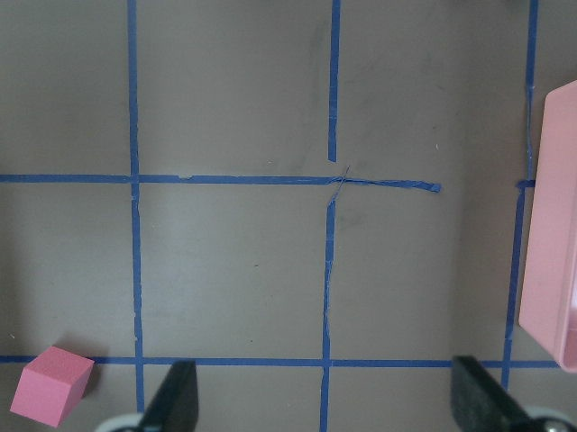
What's the distance to point (314, 279) from the camera position? Answer in a sentence.
Answer: From where the picture was taken, point (314, 279) is about 52.9 centimetres away.
Compute the depth of point (5, 248) in camera coordinates. Answer in a sentence.
Answer: The range from the camera to point (5, 248) is 52.3 centimetres.
Using depth, how far is point (57, 210) from point (228, 50)? Answer in a sentence.
Answer: The direct distance between point (57, 210) and point (228, 50) works out to 28.7 centimetres.
Quick check: how far is point (508, 118) from point (491, 336)? Answer in a sentence.
Answer: Measured point to point, point (508, 118) and point (491, 336) are 27.6 centimetres apart.
From this vantage point, how far off is point (57, 210)? Answer in a sentence.
Answer: The distance from the camera to point (57, 210) is 51.7 centimetres.
Length of the straight line joining point (439, 283) and point (314, 279)? Answer in a sentence.
Answer: The segment joining point (439, 283) and point (314, 279) has a length of 15.9 centimetres.
How far away from the viewer does point (228, 50) sit? Answer in a sentence.
Answer: The z-distance from the camera to point (228, 50) is 49.5 centimetres.
